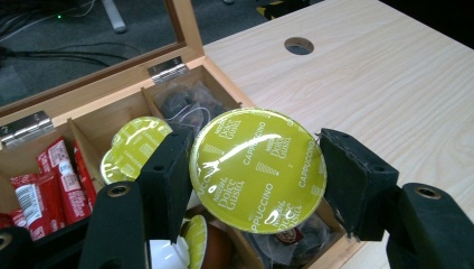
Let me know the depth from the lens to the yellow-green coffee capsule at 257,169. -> ~80 mm.
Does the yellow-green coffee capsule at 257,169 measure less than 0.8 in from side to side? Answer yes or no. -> No.
